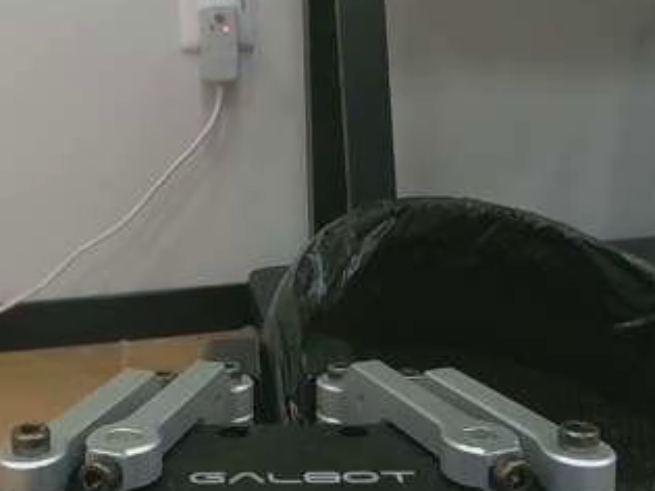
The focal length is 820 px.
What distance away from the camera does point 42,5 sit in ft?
2.798

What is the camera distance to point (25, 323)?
948 mm

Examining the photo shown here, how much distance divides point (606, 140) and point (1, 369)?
78.7 cm

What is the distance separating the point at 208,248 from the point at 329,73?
0.275 meters

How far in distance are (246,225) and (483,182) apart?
0.991 ft

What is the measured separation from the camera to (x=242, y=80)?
3.055 feet

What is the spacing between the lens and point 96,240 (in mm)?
939

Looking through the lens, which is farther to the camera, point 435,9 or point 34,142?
point 435,9

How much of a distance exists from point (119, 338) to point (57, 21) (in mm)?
380

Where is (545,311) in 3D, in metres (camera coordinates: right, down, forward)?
(0.074, 0.022, 0.293)

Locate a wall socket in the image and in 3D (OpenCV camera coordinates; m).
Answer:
[215, 28], at (-0.123, -0.238, 0.873)

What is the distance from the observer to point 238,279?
3.291ft

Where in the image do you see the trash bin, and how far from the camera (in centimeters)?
(543, 321), 29.4 centimeters

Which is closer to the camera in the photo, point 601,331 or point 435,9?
point 601,331

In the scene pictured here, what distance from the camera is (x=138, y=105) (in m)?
0.911

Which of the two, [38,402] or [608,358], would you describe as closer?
[608,358]

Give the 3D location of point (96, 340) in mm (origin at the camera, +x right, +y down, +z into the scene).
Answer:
(-278, 113, 975)

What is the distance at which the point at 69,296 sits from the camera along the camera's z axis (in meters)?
0.959

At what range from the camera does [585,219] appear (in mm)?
1091
